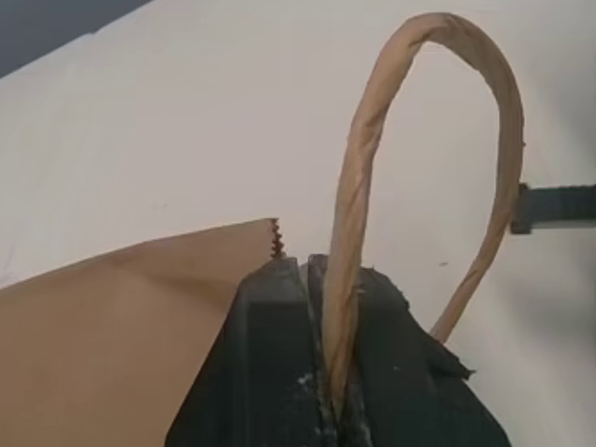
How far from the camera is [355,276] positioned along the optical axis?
0.072 m

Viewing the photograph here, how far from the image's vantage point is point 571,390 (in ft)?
0.644

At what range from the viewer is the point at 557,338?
0.685 ft

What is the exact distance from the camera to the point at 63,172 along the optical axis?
448 millimetres

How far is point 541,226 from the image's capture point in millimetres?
194

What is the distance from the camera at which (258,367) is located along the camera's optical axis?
67 mm

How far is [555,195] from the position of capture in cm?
19.0

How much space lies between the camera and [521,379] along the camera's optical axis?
0.670 feet

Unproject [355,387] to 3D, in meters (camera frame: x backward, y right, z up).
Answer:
(-0.065, 0.005, -0.015)

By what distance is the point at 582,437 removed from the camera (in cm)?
18.6

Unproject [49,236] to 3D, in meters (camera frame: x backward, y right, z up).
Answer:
(-0.393, -0.141, -0.008)
